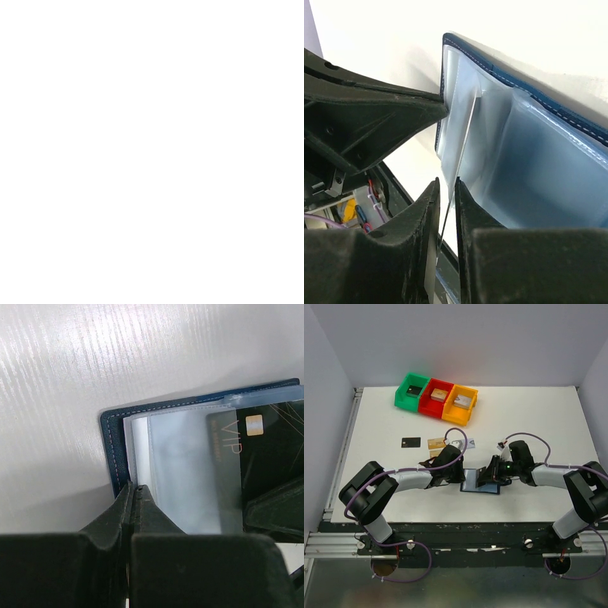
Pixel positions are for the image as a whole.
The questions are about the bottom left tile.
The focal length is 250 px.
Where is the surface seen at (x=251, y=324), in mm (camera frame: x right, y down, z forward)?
(67, -88, 167)

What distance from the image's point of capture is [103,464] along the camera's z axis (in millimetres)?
144

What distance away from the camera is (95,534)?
75 mm

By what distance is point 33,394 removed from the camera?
0.391 feet

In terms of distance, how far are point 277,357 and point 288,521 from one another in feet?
0.397

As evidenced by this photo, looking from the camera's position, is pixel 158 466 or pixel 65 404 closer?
pixel 65 404

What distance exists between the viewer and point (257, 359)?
176mm

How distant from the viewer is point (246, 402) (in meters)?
0.146

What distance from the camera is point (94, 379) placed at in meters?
0.130

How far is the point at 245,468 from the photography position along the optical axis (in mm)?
151

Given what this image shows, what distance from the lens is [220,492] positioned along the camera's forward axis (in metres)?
0.163

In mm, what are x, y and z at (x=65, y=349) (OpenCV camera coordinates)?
(-43, -52, 121)

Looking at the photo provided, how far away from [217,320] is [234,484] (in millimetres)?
103

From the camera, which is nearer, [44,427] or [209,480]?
[44,427]

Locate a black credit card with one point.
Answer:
(270, 440)

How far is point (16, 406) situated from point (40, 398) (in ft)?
0.037

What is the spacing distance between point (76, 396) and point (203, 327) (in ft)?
0.289

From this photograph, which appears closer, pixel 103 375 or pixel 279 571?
pixel 279 571
